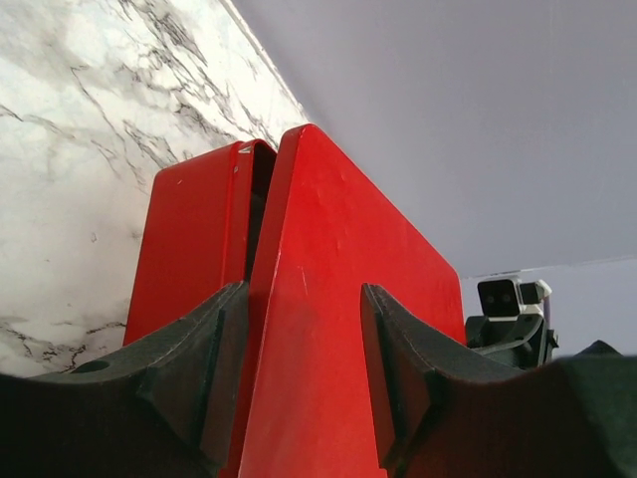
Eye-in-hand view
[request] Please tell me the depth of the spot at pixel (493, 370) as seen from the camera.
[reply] approx. 68mm
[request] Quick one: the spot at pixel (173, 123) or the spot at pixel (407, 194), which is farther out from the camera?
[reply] the spot at pixel (407, 194)
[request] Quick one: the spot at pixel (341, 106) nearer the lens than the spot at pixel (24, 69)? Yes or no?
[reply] no
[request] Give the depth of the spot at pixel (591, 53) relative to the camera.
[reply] approx. 342mm
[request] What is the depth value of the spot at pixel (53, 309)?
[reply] approx. 154mm
